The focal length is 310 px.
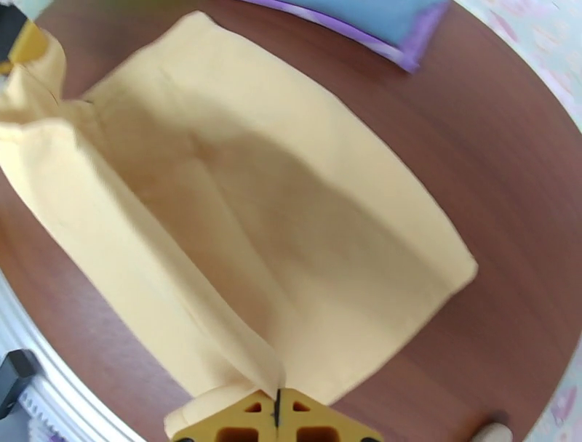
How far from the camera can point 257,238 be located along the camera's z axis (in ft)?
0.823

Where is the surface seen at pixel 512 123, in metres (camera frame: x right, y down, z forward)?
(0.283, -0.144, 0.265)

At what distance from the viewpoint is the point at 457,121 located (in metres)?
0.263

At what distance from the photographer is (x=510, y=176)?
0.261 meters

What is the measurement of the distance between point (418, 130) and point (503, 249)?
0.153 m

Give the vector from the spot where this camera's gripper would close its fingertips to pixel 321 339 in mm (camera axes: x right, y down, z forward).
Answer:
(31, 34, 158)

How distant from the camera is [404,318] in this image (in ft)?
0.821

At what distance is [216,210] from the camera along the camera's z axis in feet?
0.824

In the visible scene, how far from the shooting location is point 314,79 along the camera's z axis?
0.262 metres

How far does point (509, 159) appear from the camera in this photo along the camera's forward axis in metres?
0.262

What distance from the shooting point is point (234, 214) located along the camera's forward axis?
9.91 inches

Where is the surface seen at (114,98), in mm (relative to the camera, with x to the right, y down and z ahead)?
(-176, -151, 258)

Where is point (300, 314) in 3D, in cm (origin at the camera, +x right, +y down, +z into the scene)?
(1.6, 6.0, 24.8)

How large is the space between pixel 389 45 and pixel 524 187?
0.221 meters

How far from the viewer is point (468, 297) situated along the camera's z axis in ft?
0.827

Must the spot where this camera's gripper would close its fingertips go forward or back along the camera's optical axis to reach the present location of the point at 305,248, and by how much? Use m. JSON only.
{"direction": "forward", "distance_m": 0.161}

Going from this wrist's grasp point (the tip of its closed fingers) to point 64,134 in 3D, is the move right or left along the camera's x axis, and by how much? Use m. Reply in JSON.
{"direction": "left", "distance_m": 0.120}

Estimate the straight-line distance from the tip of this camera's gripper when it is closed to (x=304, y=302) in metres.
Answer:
0.160

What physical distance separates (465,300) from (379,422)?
14.4 cm

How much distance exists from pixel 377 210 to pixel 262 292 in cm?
12.0

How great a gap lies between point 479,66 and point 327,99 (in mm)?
229

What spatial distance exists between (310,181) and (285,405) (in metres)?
0.204
